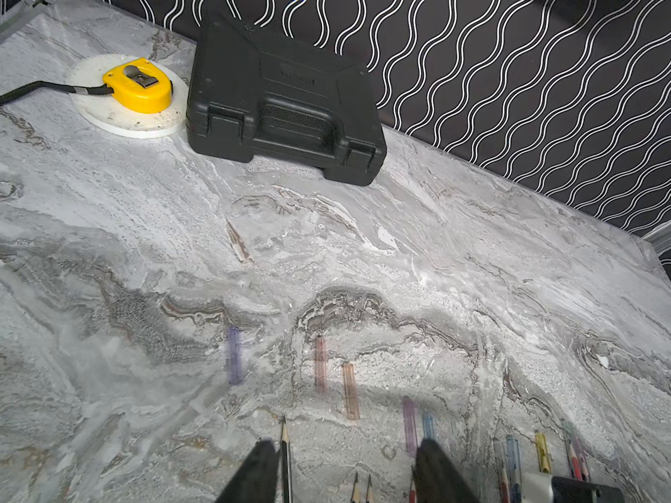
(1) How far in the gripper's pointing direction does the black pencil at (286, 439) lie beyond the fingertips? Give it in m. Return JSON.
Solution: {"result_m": 0.115}
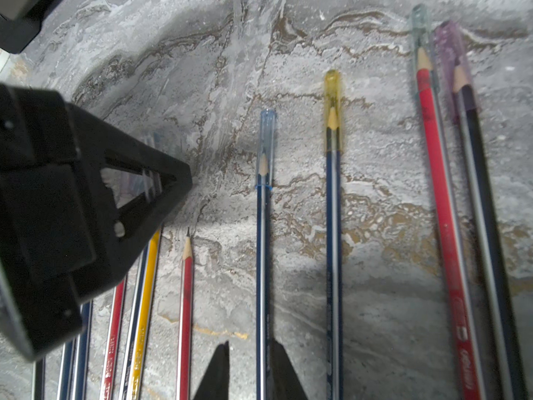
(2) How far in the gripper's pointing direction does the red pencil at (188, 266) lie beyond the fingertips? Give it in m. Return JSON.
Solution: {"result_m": 0.068}
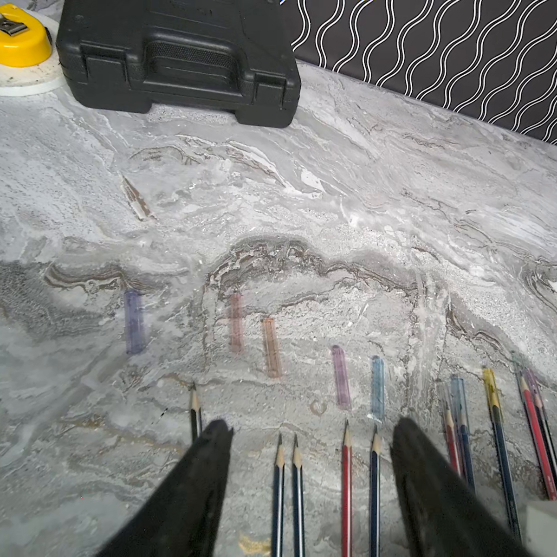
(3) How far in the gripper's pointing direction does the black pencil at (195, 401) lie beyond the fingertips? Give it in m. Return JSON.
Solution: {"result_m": 0.095}
